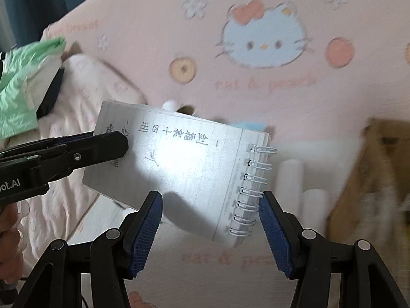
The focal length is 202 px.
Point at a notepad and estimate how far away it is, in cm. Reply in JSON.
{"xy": [187, 169], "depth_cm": 12.8}
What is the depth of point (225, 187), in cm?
12.1
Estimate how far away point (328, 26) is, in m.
0.294
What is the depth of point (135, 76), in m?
0.504
